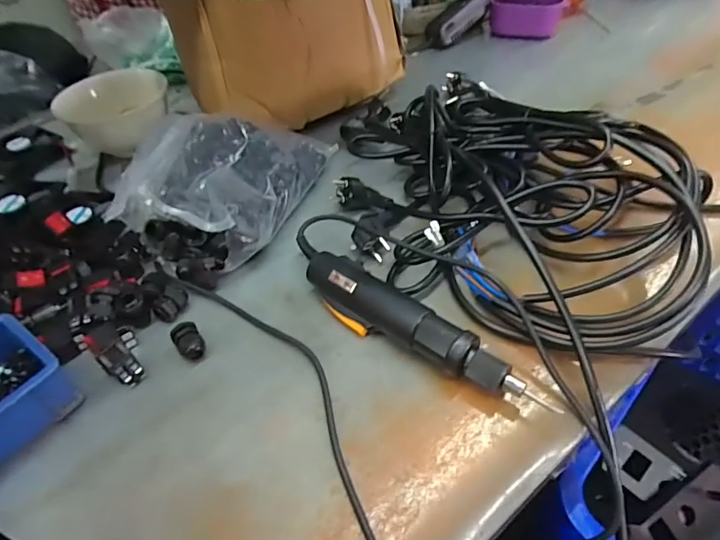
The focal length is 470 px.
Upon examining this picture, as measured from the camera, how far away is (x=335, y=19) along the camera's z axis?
603 mm

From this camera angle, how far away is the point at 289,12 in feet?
1.842

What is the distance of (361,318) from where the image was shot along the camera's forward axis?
42.2cm

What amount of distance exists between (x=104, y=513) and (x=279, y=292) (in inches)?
9.02

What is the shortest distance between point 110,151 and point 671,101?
795 millimetres

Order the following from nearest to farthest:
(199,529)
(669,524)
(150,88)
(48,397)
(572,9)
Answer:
(199,529) < (48,397) < (669,524) < (150,88) < (572,9)

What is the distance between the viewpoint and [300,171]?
1.823 feet

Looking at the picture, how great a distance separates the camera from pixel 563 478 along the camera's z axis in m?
0.401

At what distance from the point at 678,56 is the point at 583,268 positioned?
1.850 feet

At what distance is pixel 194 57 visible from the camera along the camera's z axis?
59.9 cm

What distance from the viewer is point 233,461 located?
0.378 meters

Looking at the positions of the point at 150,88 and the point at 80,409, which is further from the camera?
the point at 150,88

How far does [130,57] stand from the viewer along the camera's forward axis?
0.834 meters

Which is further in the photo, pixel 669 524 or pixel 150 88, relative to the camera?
pixel 150 88

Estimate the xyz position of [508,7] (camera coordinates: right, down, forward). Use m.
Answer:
(0.268, -0.473, 0.852)

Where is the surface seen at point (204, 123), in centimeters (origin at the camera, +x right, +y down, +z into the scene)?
(-16.8, -15.8, 50.9)

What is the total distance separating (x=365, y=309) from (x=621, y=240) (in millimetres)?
286

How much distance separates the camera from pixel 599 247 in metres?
0.493

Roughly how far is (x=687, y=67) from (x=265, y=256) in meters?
0.726

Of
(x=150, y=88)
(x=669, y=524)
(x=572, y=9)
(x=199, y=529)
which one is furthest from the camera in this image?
(x=572, y=9)

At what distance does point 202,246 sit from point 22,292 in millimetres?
168

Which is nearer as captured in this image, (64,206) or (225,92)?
(64,206)

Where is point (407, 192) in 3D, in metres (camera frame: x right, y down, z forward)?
(0.056, -0.091, 0.558)
